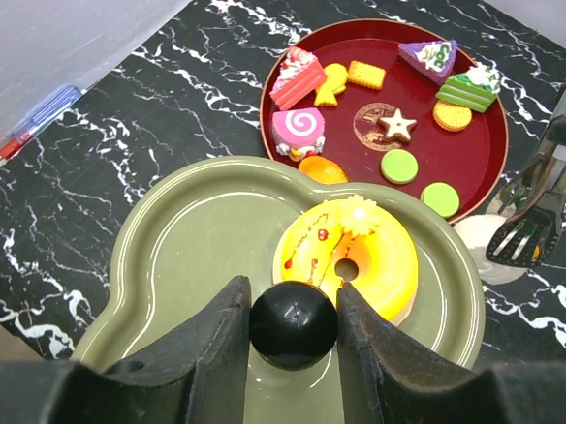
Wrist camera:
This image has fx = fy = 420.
Q1. Suppose the image is rotated 180 degrees. Which of the black knob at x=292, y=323 or the yellow donut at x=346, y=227 would end up nearer the top edge?
[A] the black knob
[B] the yellow donut
A1. [A] the black knob

Q2. A robot must reject the incorrect claim about distance to the camera. Which does it reject: the yellow donut is nearer or the black knob is nearer?
[A] the yellow donut is nearer
[B] the black knob is nearer
A2. [A] the yellow donut is nearer

Q3. If the photo were read like a map with north at the top, which of the yellow donut or the black knob would be further south?
[A] the yellow donut
[B] the black knob
A3. [B] the black knob

